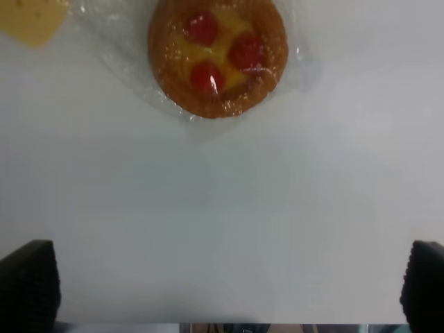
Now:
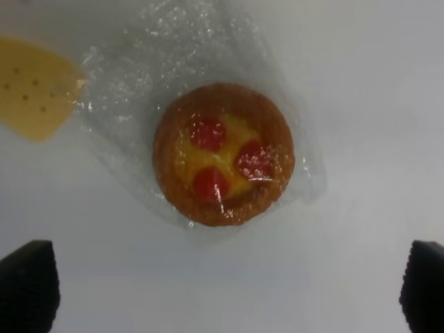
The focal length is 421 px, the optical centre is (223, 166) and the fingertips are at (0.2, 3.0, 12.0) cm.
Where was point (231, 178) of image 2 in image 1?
[226, 71]
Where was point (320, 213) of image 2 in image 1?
[313, 101]
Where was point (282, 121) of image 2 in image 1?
[273, 9]
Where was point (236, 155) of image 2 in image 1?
[229, 47]
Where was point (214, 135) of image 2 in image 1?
[206, 28]
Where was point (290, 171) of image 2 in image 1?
[284, 60]
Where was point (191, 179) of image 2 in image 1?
[187, 73]
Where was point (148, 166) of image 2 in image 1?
[144, 65]
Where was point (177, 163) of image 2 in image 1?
[173, 58]
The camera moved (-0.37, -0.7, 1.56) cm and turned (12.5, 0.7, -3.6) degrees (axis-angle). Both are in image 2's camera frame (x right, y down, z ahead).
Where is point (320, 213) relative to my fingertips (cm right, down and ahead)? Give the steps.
Match in image 1: (313, 101)
Lens distortion: small
Corrected for the turn = (313, 101) rotated by (-12.5, -0.7, 3.6) degrees = (308, 199)
Parallax in y = 199 − 213 = -14 px
Pixels from centre = 199 − 166 = 33 px
Depth = (focal length × move down − pixels from centre × move ahead) ÷ parallax = (421 × (-0.7) − 33 × 1.56) ÷ (-14) = (-294.7 − 51.48) ÷ (-14) = -346.18 ÷ (-14) = 24.7 cm
Right of the camera = (x − centre x) × depth ÷ focal length = (320 − 223) × 24.7 ÷ 421 = 5.7 cm
Down from the camera = (y − centre y) × depth ÷ focal length = (213 − 166) × 24.7 ÷ 421 = 2.8 cm
From the fingertips = (right, down, depth) − fingertips = (5.7, 2.8, 24.7) − (0.2, 3.0, 12.0) = (5.5, -0.2, 12.7) cm
Between the fingers? no
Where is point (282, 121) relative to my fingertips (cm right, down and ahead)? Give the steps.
Match in image 1: (273, 9)
Lens distortion: small, but the shift is too small to rely on once the turn is undone
Depth by eye ≈ 21.1 cm
Right of the camera = (x − centre x) × depth ÷ focal length = (282 − 223) × 21.1 ÷ 421 = 3.0 cm
Down from the camera = (y − centre y) × depth ÷ focal length = (121 − 166) × 21.1 ÷ 421 = -2.3 cm
From the fingertips = (right, down, depth) − fingertips = (3.0, -2.3, 21.1) − (0.2, 3.0, 12.0) = (2.8, -5.3, 9.1) cm
Between the fingers? no
